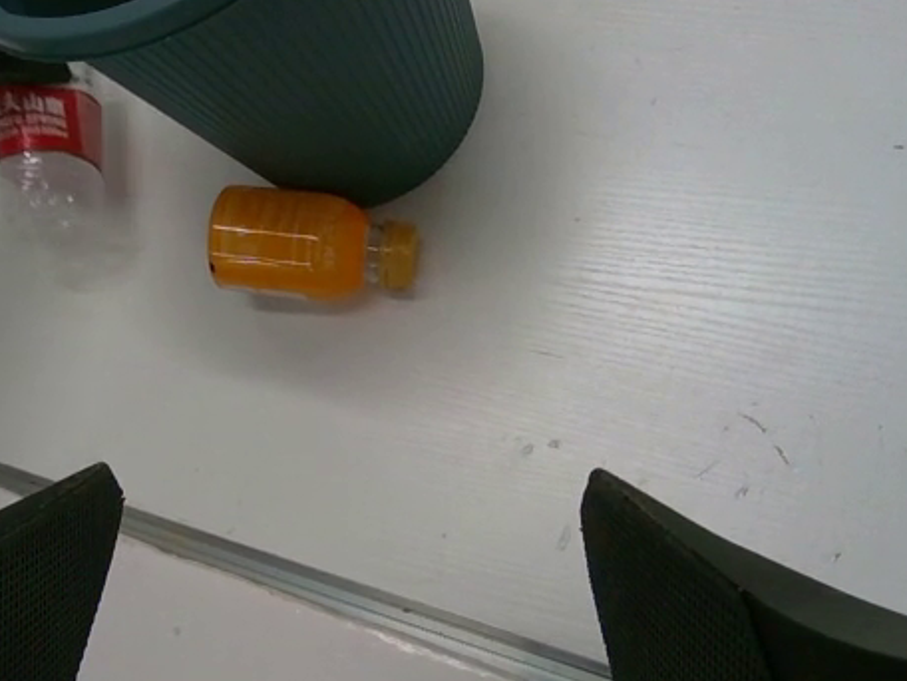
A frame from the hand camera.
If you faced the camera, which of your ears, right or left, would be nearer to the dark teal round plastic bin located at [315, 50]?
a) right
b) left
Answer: a
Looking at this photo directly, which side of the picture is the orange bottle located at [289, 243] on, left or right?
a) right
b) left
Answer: b
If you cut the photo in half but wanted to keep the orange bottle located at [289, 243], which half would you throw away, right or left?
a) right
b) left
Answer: a
